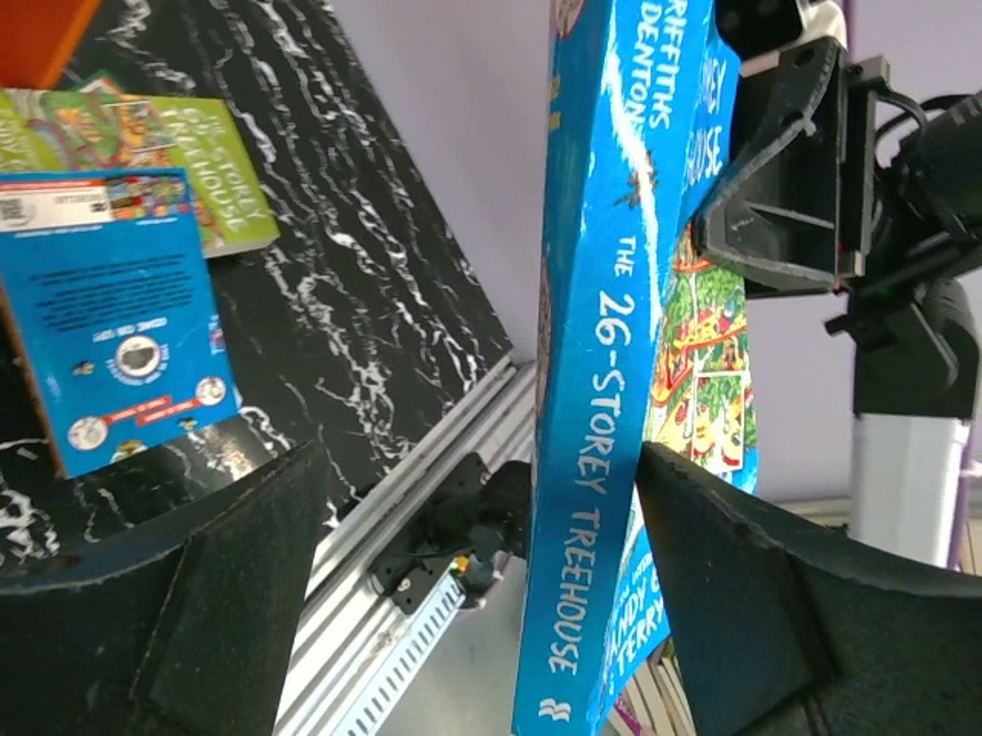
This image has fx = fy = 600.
lateral move to align with the blue book at column 108, row 298: left: 27 centimetres
the green book at column 52, row 131 forward distance from tips along the approach axis: 31 centimetres
the blue book at column 108, row 298 along-axis offset from fingertips: 22 centimetres
the green book at column 52, row 131 L-R distance from jaws: left: 31 centimetres
